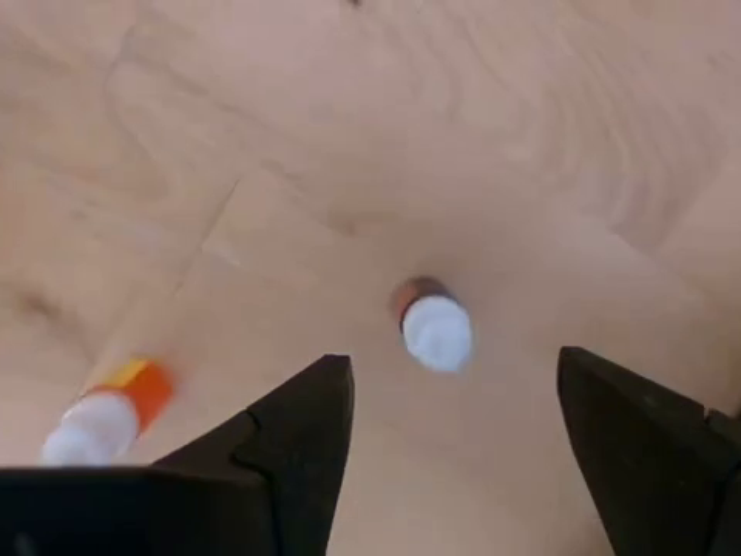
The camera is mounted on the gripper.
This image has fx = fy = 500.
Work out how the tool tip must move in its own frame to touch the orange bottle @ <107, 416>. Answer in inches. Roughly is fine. It's 4 in left, 1 in down and 1 in forward.
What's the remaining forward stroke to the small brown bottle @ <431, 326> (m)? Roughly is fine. Still 0.03 m.
